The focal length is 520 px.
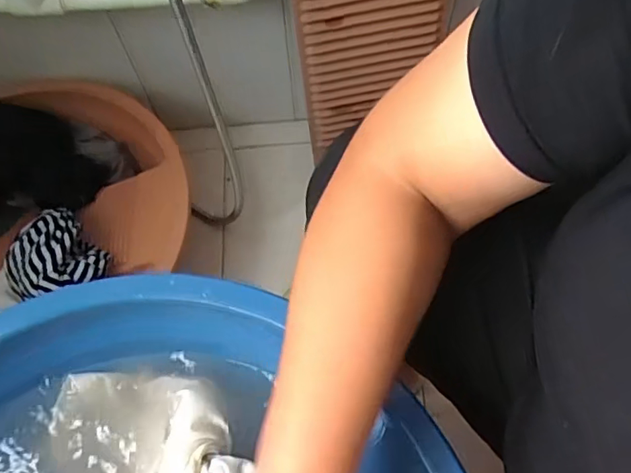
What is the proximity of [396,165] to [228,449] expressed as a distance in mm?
285

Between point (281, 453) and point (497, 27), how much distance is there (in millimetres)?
234

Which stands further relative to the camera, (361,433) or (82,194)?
(82,194)

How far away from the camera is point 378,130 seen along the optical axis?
0.958 ft

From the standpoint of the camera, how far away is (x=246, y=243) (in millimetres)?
914

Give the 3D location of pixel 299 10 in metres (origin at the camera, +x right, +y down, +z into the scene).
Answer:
(-0.019, -0.276, 0.646)

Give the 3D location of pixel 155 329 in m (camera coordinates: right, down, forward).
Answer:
(-0.133, 0.078, 0.438)

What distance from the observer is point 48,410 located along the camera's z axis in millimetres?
441

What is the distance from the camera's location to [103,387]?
45.3 cm

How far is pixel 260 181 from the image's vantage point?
0.947 metres

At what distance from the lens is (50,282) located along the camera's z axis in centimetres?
70.1

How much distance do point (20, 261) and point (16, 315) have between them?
369mm

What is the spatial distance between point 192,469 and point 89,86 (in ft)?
2.218

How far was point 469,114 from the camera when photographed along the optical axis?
0.251 m

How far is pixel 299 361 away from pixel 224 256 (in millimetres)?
640

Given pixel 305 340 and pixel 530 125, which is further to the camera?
pixel 305 340

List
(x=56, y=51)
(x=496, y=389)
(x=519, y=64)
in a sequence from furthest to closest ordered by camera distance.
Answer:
(x=56, y=51) → (x=496, y=389) → (x=519, y=64)

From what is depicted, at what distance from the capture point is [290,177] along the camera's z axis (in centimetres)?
94.7

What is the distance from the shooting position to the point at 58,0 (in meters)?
0.681

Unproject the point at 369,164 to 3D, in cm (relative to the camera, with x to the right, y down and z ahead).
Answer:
(3.0, -3.9, 28.9)

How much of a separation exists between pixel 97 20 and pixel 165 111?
234 millimetres

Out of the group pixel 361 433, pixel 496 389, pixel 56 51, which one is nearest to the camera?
pixel 361 433
